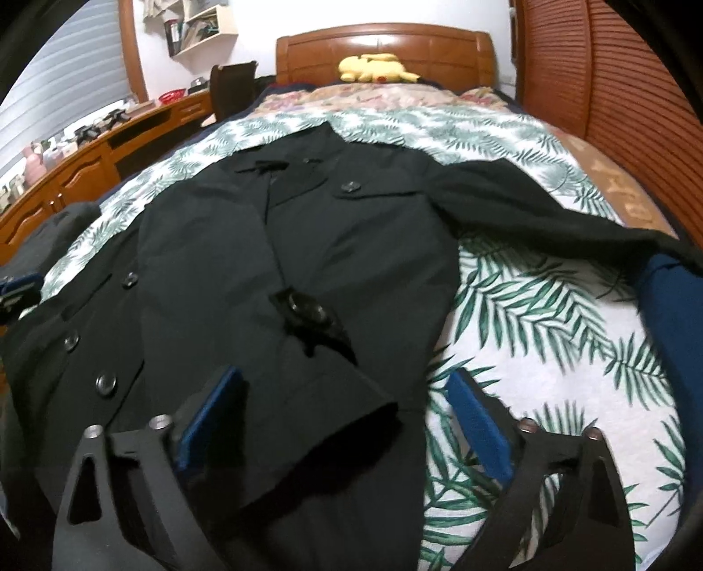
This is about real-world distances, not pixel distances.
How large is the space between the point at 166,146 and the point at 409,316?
1.820m

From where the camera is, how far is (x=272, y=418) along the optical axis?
107mm

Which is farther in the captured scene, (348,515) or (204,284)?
(204,284)

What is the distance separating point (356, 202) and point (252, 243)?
12.0cm

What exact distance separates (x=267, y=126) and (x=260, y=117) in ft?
1.035

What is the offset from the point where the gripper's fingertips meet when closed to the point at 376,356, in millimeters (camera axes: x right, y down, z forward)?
(16, -3, 8)

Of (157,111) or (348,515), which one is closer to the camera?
(348,515)

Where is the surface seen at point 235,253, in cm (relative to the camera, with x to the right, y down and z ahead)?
(-9.9, -3.5, 23.3)

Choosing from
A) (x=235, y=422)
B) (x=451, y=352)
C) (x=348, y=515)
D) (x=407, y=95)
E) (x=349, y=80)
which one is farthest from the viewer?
(x=349, y=80)

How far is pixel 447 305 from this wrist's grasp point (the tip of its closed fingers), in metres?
0.079

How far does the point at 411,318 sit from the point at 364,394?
67 mm

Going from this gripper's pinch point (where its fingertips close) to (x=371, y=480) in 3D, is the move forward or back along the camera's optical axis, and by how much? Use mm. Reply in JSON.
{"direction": "back", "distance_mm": 37}

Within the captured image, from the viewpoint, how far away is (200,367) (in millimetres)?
146

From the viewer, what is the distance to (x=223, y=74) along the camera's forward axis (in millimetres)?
939

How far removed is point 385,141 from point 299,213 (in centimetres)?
30.4

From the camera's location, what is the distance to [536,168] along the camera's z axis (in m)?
0.327

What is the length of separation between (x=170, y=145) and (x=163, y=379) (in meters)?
1.788

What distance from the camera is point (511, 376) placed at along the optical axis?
12.9 cm

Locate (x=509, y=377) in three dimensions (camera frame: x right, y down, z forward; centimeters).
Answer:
(9.5, 4.9, 12.9)

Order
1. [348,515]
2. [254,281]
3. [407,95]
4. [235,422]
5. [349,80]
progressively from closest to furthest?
[348,515]
[235,422]
[254,281]
[407,95]
[349,80]

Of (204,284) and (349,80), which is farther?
(349,80)

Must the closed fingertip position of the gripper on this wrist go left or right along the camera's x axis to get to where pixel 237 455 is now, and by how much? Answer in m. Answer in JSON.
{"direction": "left", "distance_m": 0.047}

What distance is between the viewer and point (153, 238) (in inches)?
11.12

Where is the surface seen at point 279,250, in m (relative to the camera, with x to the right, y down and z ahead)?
(-0.058, -0.037, 0.239)

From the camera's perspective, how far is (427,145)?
440mm

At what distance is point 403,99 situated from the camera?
1005mm

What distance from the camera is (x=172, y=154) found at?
77.3cm
